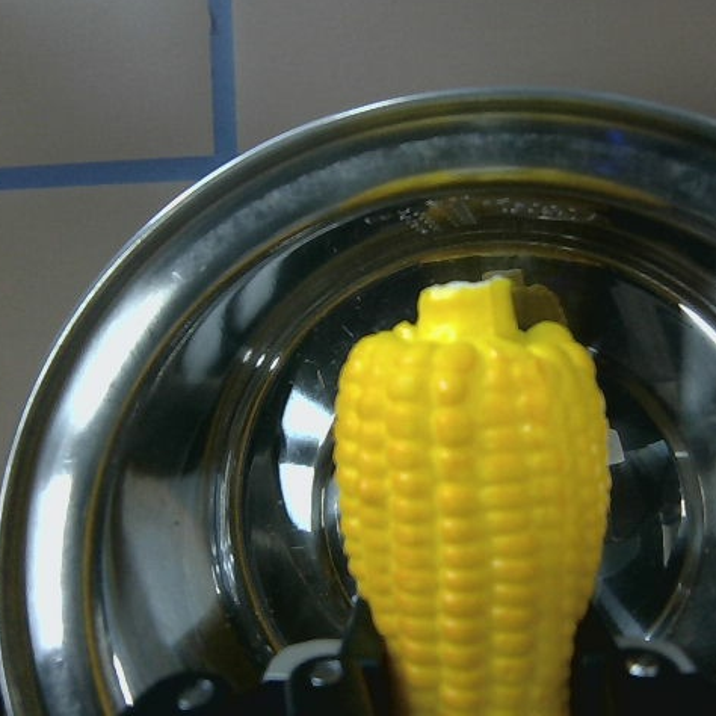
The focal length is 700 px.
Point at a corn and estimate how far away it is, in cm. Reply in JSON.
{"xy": [470, 425], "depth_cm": 12.2}
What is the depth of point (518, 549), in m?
0.123
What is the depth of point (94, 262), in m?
0.302
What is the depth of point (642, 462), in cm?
23.9
